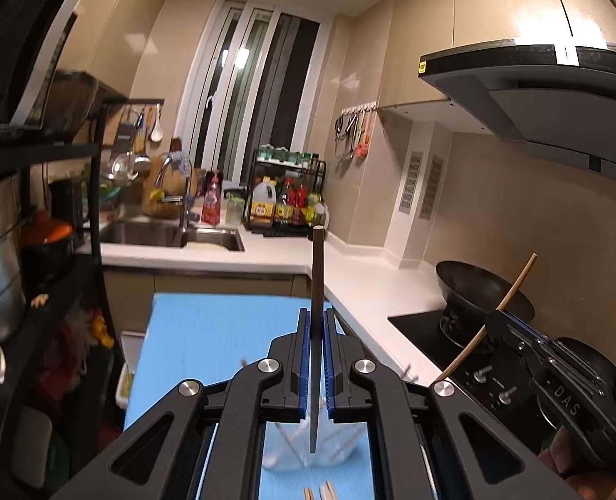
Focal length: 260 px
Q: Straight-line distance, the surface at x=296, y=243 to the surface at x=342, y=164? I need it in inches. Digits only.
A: 18.1
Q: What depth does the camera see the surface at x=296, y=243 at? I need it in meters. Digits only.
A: 1.246
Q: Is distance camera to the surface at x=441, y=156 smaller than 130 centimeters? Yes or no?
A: yes
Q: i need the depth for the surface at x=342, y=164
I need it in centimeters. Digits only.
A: 123.6
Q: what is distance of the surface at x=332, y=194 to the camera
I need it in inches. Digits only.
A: 51.9
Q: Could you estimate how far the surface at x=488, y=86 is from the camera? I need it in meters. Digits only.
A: 0.444
